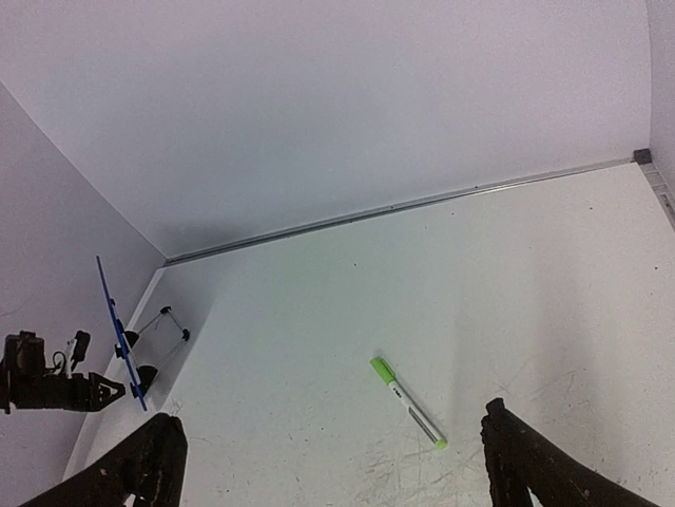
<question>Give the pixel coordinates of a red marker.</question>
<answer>no red marker in view</answer>
<question>Find the marker. Give the pixel, then the depth in metres.</question>
<answer>column 408, row 401, 0.372m</answer>
